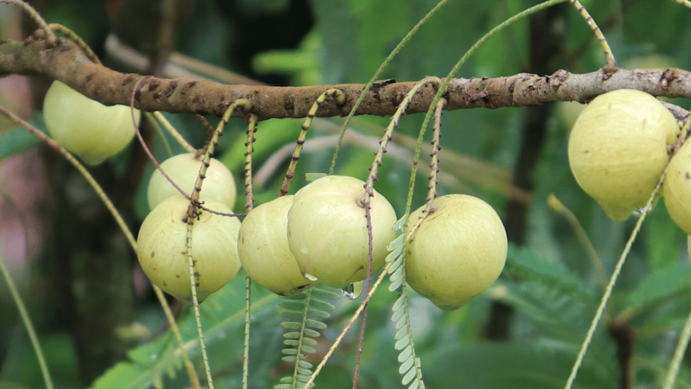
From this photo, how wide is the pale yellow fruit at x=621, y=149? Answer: 3.2 centimeters
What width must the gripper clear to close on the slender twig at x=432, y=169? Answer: 0.2 centimeters
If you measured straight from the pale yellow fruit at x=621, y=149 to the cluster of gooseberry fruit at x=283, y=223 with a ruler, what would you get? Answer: 9.6 centimeters
